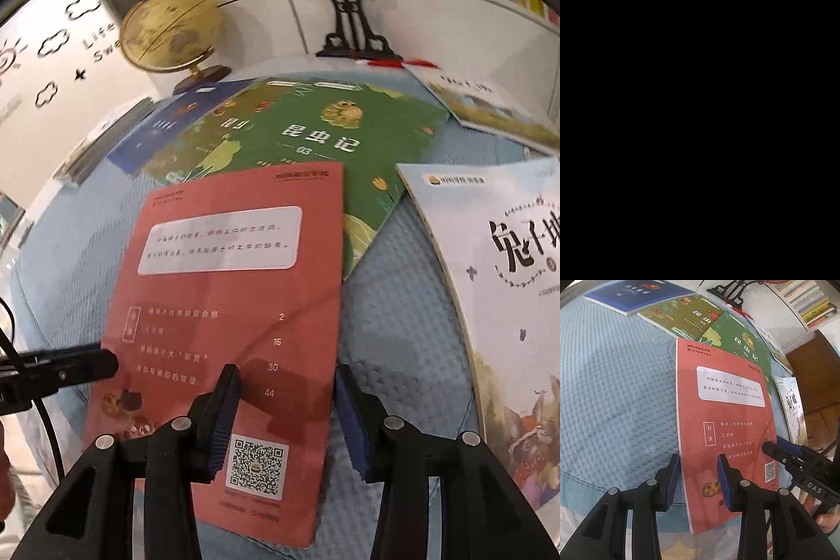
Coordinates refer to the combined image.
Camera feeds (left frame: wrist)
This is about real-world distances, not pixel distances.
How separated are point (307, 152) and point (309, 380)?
16.1 centimetres

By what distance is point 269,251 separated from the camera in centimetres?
15.3

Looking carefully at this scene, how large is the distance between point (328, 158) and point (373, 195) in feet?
0.168

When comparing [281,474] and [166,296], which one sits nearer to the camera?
[281,474]

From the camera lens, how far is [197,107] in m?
0.308

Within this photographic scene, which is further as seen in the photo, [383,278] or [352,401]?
[383,278]

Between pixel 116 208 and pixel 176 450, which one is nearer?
pixel 176 450

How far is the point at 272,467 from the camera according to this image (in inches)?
4.08

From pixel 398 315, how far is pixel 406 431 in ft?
0.214

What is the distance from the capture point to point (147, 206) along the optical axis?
21.9cm

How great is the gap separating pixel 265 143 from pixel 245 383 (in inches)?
7.50

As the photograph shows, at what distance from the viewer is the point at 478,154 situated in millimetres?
141

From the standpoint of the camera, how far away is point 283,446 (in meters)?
0.107

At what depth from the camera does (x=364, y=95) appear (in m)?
0.214

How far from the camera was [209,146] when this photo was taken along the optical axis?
0.237m

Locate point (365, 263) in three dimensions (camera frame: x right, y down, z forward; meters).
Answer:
(0.045, -0.009, 0.137)

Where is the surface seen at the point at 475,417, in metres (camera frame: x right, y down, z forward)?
(0.091, 0.061, 0.086)
